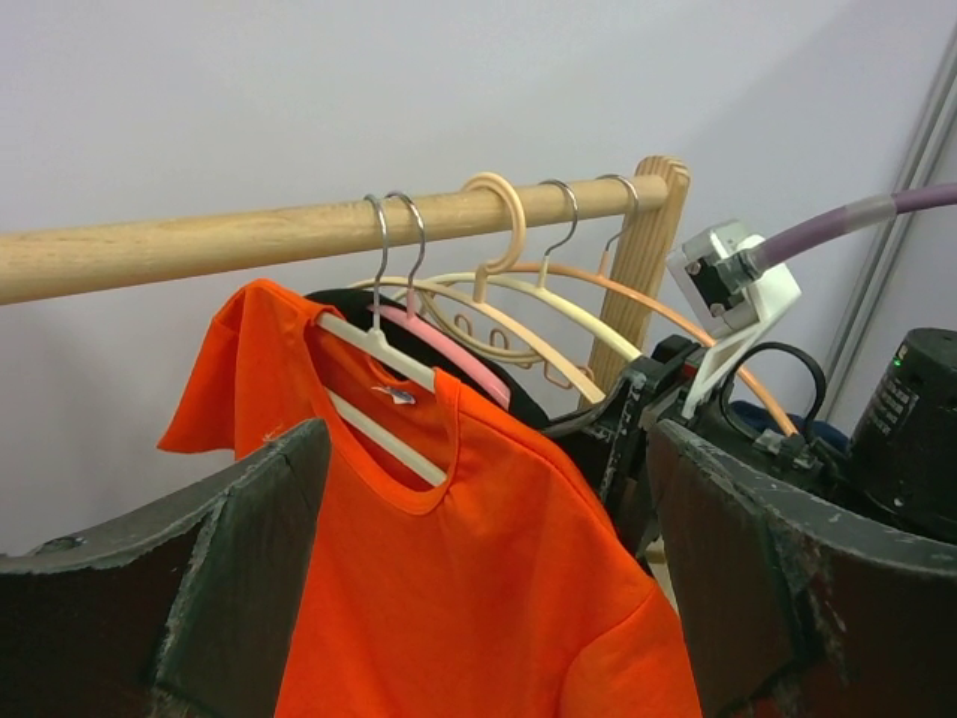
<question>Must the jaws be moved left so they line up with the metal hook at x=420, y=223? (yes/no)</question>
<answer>Yes.</answer>
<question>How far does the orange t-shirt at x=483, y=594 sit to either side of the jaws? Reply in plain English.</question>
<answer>The left-right offset of the orange t-shirt with respect to the end effector is 0.3cm to the left.</answer>
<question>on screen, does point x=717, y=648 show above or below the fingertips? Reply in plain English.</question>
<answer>In the picture, point x=717, y=648 is below the fingertips.</answer>
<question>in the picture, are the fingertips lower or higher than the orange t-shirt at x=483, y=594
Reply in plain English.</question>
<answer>In the picture, the fingertips appear higher than the orange t-shirt at x=483, y=594.</answer>
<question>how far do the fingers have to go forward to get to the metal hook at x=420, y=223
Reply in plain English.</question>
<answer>Along where the gripper points, the separation between its tips and the metal hook at x=420, y=223 is 19.6cm.</answer>
